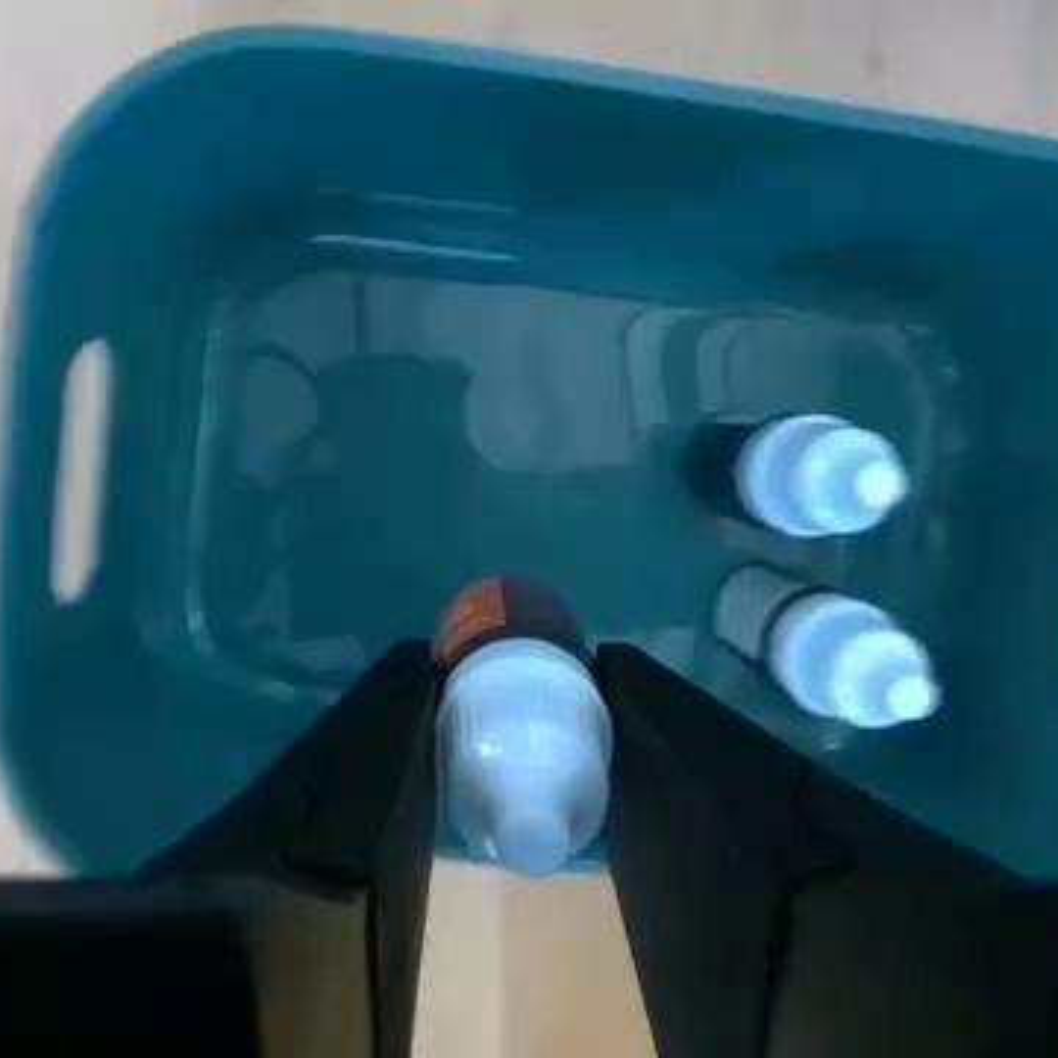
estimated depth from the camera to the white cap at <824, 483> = 5.0 inches
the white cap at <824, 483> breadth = 0.9 inches
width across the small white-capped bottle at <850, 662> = 0.7 inches
